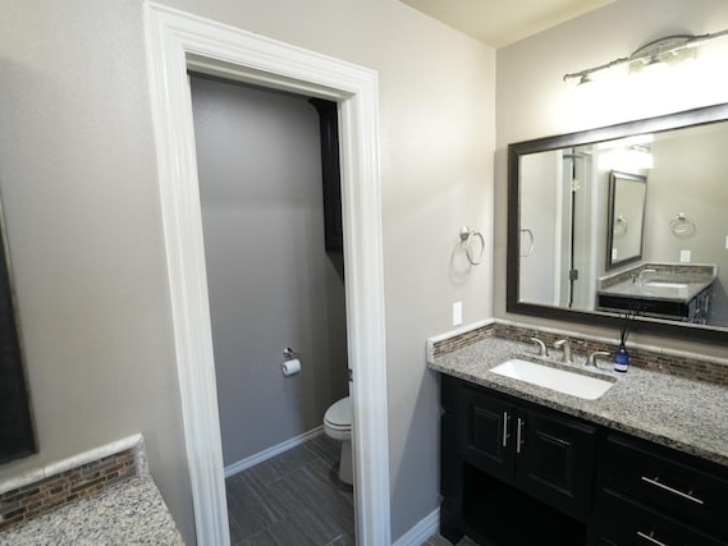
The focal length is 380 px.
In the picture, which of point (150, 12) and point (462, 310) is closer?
point (150, 12)

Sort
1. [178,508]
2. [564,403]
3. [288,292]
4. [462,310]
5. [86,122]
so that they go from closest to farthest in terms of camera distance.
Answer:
1. [86,122]
2. [178,508]
3. [564,403]
4. [462,310]
5. [288,292]

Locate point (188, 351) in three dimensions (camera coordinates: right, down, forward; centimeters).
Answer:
(-53, 24, 114)

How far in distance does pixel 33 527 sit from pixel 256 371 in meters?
1.67

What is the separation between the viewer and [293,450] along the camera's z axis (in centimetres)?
276

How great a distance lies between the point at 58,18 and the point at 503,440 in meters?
2.07

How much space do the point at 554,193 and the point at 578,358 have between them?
0.86m

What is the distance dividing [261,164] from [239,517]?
214 centimetres

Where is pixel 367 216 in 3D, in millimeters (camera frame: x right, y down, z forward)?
(14, -233, 1569)

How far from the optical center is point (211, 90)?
223cm

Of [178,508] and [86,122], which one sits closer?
[86,122]

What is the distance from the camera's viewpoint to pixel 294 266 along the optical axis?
2.69 meters

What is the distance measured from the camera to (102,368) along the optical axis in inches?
39.8

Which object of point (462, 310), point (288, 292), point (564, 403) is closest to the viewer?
point (564, 403)

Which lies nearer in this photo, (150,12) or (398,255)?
(150,12)

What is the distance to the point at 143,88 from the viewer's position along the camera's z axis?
1.02 meters

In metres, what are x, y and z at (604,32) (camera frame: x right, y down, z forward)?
(1.08, -1.08, 1.74)

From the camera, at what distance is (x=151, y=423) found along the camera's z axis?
1103 millimetres

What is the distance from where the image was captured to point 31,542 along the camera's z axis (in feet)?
2.80

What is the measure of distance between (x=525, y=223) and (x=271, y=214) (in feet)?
5.17

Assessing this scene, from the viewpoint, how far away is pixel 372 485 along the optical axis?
172cm

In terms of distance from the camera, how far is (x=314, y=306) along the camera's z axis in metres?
2.83

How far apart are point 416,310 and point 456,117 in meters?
1.00
